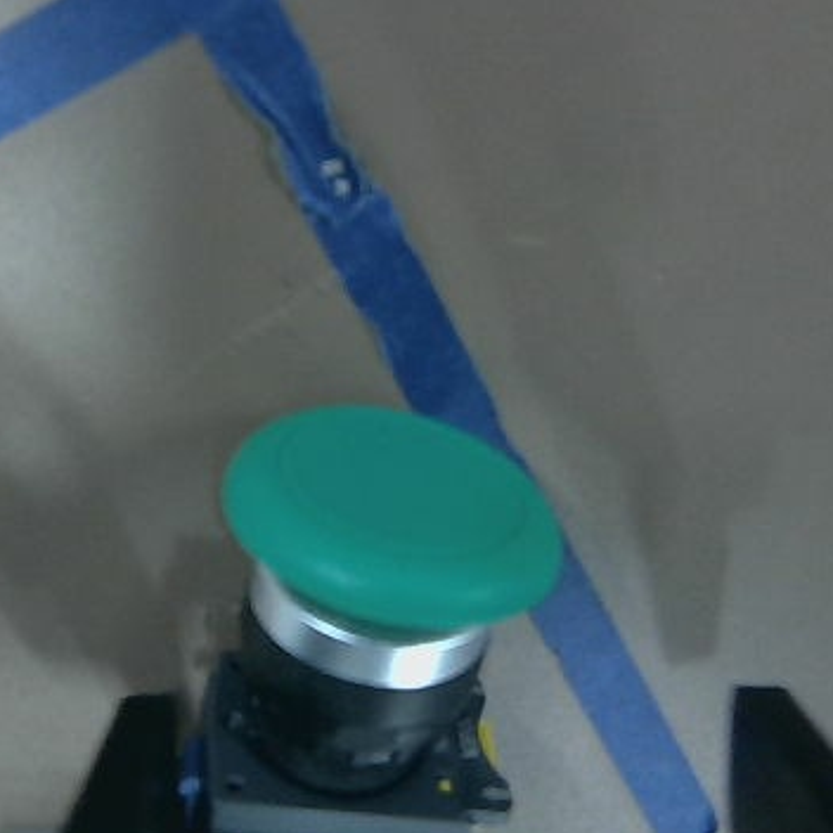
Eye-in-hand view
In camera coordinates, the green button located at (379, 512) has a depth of 12 cm.
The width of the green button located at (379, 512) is 4 cm.
